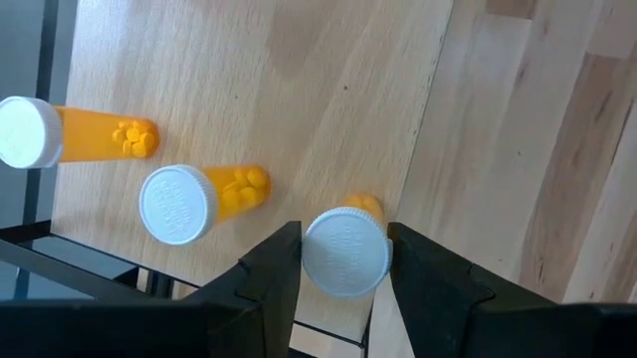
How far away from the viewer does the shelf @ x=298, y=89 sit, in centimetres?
Approx. 15.6 centimetres
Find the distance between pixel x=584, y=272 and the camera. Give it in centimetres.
Approx. 27.0 centimetres
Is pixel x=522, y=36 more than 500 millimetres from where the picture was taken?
No
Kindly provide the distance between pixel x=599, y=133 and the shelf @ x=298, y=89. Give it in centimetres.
Approx. 25.7 centimetres
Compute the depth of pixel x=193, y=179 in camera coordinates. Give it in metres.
Approx. 0.103 metres
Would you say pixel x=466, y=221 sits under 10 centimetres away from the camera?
No
